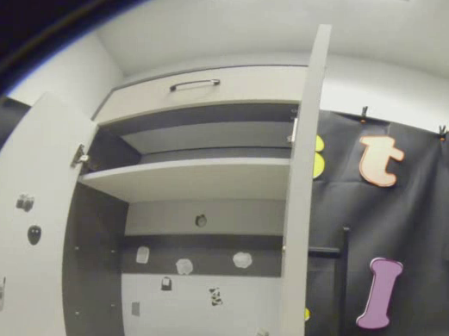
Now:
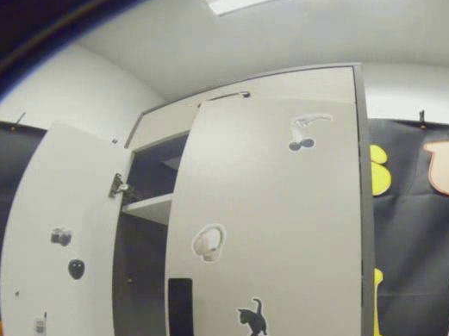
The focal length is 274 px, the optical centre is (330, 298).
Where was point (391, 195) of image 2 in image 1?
[322, 180]
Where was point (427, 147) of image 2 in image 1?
[362, 140]
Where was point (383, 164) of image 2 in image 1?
[320, 151]
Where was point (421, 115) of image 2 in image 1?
[364, 110]
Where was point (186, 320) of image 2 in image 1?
moved
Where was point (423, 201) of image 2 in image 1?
[351, 188]
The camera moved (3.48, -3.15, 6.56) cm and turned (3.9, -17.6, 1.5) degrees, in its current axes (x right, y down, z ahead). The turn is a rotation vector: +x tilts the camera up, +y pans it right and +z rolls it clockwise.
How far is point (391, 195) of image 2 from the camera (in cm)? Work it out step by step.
Same point in image 1: (322, 180)
Lens distortion: too large to triangulate
Depth by eye ≈ 82.7 cm
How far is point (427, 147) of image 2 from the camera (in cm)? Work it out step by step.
Same point in image 1: (362, 140)
Lens distortion: too large to triangulate
Depth by eye ≈ 80.1 cm
